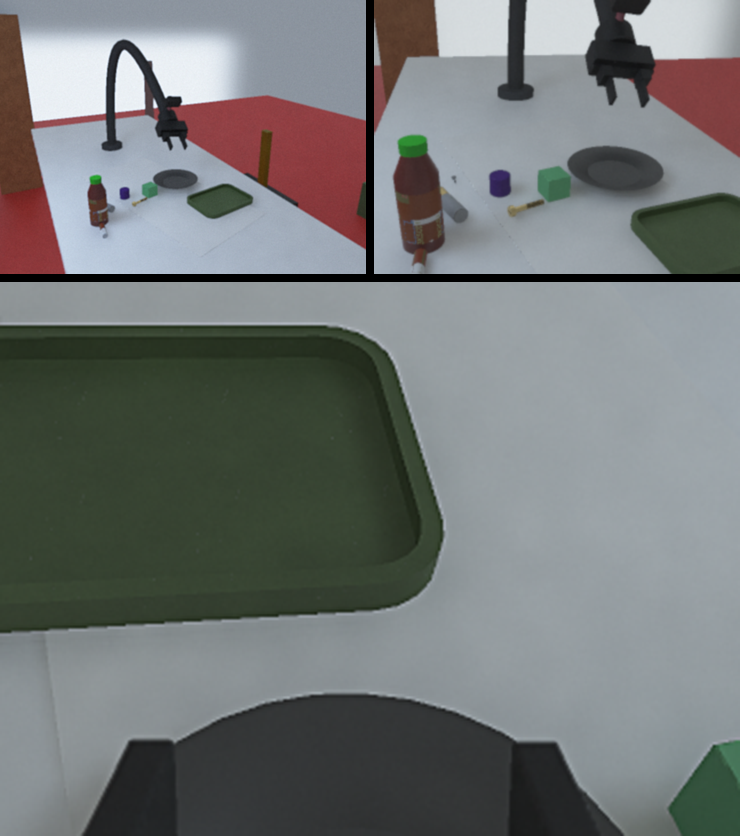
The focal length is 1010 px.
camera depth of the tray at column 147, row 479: 0.338 m
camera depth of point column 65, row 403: 0.357 m
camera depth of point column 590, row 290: 0.458 m
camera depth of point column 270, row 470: 0.349 m
